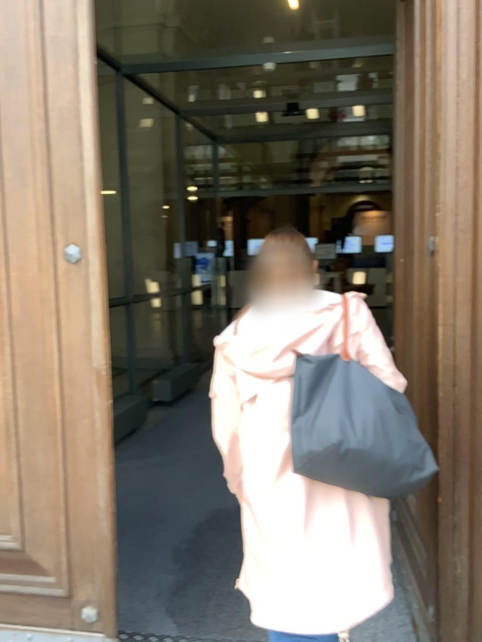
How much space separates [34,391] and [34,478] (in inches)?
12.3

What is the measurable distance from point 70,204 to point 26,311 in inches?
15.8

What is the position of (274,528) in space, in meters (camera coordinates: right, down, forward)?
(0.08, 0.51, 1.75)

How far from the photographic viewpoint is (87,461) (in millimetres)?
2480

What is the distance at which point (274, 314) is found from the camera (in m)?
1.96

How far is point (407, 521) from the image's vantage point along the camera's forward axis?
249 cm

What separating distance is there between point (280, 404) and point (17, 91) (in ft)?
4.67

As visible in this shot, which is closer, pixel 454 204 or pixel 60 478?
pixel 454 204

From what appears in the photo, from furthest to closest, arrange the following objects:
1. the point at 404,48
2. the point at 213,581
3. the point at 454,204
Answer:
1. the point at 213,581
2. the point at 404,48
3. the point at 454,204

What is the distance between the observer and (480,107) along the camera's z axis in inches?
83.5

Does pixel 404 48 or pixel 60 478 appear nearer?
pixel 60 478

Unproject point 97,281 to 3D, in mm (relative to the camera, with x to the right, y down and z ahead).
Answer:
(-483, -133, 2420)

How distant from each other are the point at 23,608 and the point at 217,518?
1.68 m

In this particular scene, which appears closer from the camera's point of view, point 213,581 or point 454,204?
point 454,204

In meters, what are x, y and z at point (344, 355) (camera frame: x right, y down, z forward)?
(0.27, 0.09, 1.87)

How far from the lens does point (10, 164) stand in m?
2.45

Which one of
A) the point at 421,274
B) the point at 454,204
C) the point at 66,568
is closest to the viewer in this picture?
the point at 454,204

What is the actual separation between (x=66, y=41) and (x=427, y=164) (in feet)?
4.02

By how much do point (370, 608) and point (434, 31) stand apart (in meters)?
1.65

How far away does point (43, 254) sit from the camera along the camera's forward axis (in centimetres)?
246

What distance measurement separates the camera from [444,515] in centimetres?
227

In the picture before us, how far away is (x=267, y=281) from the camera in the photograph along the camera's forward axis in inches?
82.7

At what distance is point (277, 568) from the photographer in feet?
5.66
